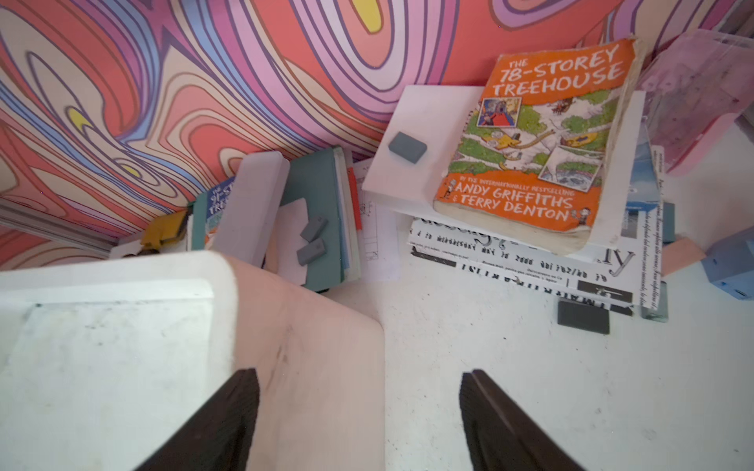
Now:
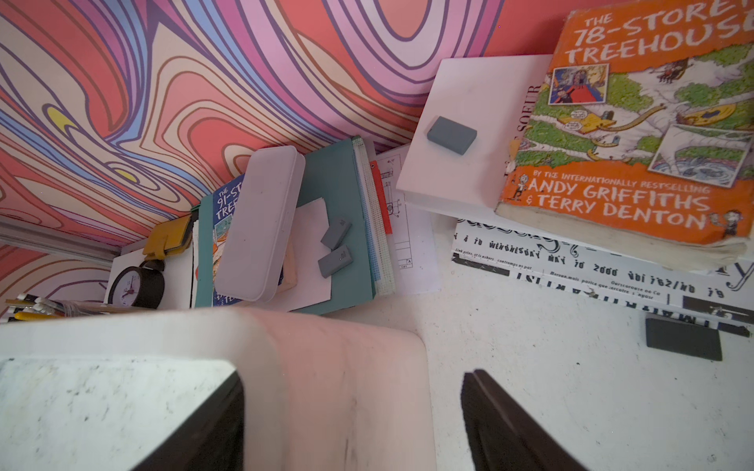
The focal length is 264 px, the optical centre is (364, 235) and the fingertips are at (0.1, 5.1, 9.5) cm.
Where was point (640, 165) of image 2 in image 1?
[533, 174]
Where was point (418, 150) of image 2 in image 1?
[381, 158]
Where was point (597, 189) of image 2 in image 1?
[502, 191]
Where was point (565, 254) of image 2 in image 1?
[495, 247]
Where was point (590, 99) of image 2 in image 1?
[506, 123]
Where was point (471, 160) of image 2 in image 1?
[420, 168]
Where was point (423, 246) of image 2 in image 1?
[388, 241]
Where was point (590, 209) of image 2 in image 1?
[496, 206]
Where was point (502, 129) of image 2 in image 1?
[445, 144]
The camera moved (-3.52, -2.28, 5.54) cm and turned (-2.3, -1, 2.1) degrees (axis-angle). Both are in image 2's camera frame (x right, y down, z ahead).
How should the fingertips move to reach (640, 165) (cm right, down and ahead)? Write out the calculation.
In image 1: (533, 174)
Lens distortion: small
Corrected for the turn = (533, 174) rotated by (2.3, 1, -2.1) degrees = (539, 156)
Disparity in x = 539 - 640 = -101 px
Pixels from centre = 539 - 364 = 175 px
Depth = (focal length * move right - pixels from centre * move ahead) / disparity = (264 * (-3.52) - 175 * 5.54) / (-101) = (-929.28 - 969.5) / (-101) = -1898.78 / (-101) = 18.8 cm
Right of the camera: about 19.8 cm
Down from the camera: about -4.7 cm
Offset = (right, down, depth) - fingertips = (19.8, -4.7, 18.8) - (0.1, 5.1, 9.5) = (19.7, -9.8, 9.3) cm
Between the fingers? no
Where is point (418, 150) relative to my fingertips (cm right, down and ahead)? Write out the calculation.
In image 1: (381, 158)
Lens distortion: small
Corrected for the turn = (381, 158) rotated by (2.3, 1, -2.1) degrees = (383, 146)
Disparity in x = 383 - 418 = -35 px
Pixels from centre = 383 - 364 = 19 px
Depth = (focal length * move right - pixels from centre * move ahead) / disparity = (264 * (-3.52) - 19 * 5.54) / (-35) = (-929.28 - 105.26) / (-35) = -1034.54 / (-35) = 29.6 cm
Right of the camera: about 6.0 cm
Down from the camera: about -8.9 cm
Offset = (right, down, depth) - fingertips = (6.0, -8.9, 29.6) - (0.1, 5.1, 9.5) = (5.9, -14.0, 20.1) cm
Between the fingers? no
